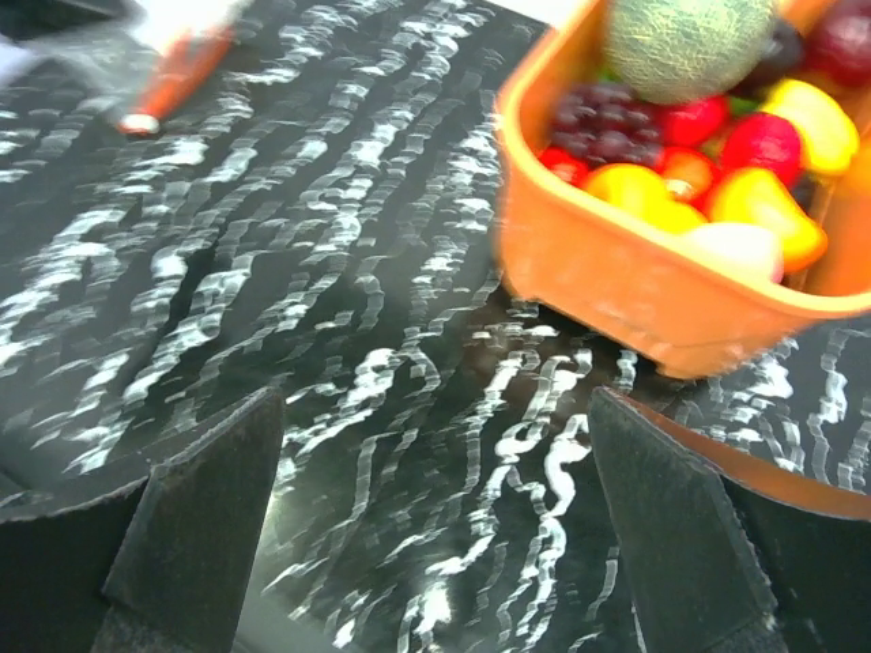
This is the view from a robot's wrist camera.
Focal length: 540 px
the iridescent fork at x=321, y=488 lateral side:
Not in frame
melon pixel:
x=687, y=40
